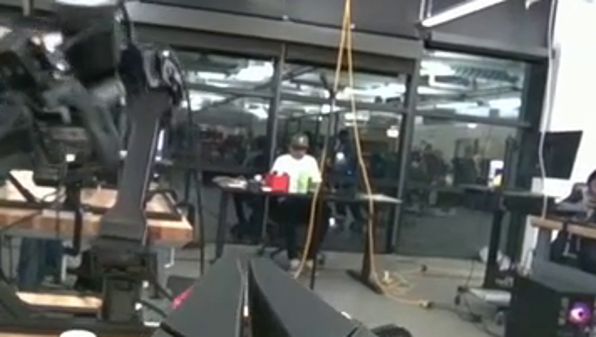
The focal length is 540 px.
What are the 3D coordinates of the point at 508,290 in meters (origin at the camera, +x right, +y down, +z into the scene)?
(1.413, 0.843, 3.960)

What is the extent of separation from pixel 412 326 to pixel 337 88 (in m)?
2.130

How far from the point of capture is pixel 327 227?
13.263 ft

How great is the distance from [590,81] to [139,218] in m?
4.982

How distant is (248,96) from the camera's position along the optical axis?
15.049 ft

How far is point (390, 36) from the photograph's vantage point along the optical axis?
4.866 metres

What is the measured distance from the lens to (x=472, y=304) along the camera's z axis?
389.8 cm

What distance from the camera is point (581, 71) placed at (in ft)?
16.341

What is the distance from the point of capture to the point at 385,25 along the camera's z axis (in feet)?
15.921

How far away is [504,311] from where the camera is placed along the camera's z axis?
367.4 cm

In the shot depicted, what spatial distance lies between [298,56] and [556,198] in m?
2.188

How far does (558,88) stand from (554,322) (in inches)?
106.42

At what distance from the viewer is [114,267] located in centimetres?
71.8

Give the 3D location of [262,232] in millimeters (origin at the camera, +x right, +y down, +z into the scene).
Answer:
(-271, 462, 3939)

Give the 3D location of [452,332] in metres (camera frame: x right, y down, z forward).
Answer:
(0.938, 1.017, 3.504)

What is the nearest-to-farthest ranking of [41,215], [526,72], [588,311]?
[41,215] → [588,311] → [526,72]

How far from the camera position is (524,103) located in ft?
17.239

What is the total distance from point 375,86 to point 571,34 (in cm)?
171.0

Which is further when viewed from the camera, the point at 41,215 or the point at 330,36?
the point at 330,36

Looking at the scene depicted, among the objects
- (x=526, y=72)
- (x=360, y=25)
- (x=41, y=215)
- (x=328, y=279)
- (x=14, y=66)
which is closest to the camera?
(x=14, y=66)

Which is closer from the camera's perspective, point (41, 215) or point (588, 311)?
point (41, 215)

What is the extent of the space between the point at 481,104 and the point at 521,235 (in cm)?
153.1
